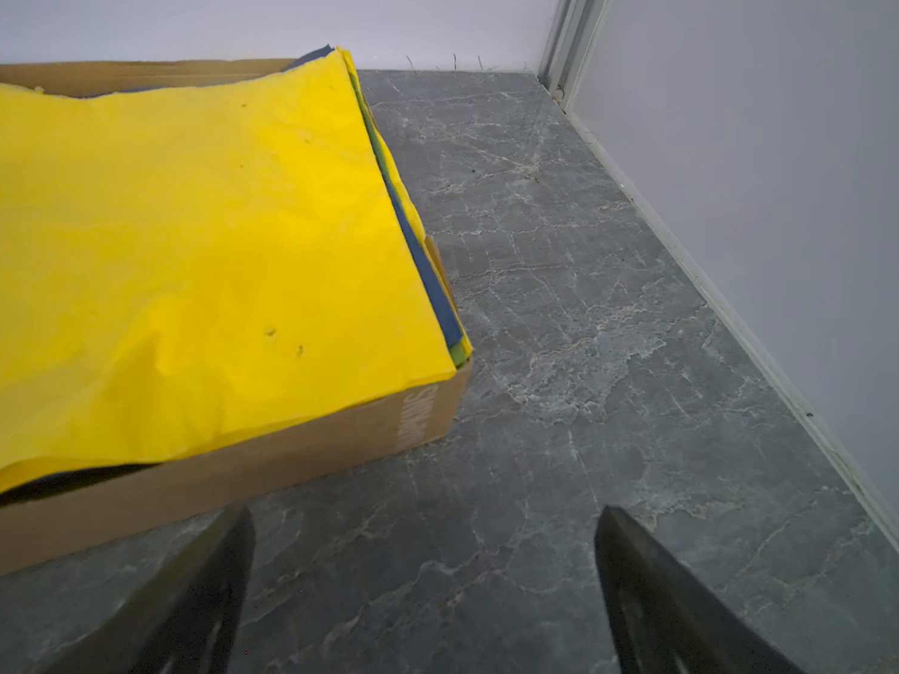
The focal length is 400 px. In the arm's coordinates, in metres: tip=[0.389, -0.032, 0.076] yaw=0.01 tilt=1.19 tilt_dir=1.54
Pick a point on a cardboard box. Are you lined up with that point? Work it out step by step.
Cardboard box: pixel (277, 452)
Going straight down, the gripper lands at: (407, 583)
Offset right in the picture ≈ -0.044 m
Offset up in the picture ≈ 0.025 m
Picture right, in the arm's axes = (cos(yaw), sin(yaw)) = (cos(0.01), sin(0.01)) = (1.000, 0.010)
Picture up, in the arm's axes = (-sin(yaw), cos(yaw)) = (-0.010, 1.000)
Move = offset right × picture right + offset up × picture up = -0.044 × (1.000, 0.010) + 0.025 × (-0.010, 1.000) = (-0.044, 0.025) m
New position = tip + move = (0.389, -0.032) + (-0.044, 0.025) = (0.345, -0.007) m
Distance to move = √((-0.044)² + 0.025²) = 0.051 m
Lined up (within 0.02 m)? 0.051 ≥ 0.02, so no
